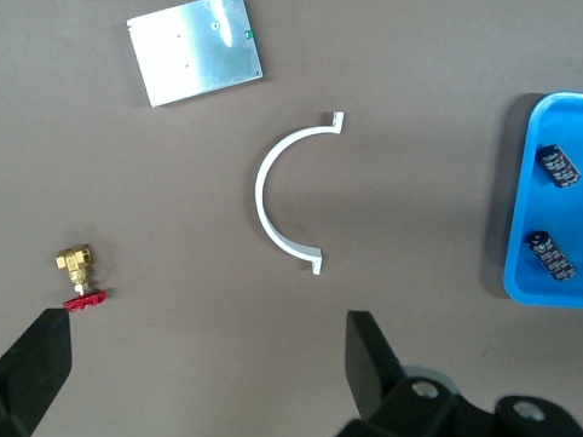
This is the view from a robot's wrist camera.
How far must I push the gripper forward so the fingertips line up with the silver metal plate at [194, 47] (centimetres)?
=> 37.1 cm
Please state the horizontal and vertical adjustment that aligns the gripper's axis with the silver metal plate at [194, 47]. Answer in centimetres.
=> 3.8 cm to the left, 15.4 cm up
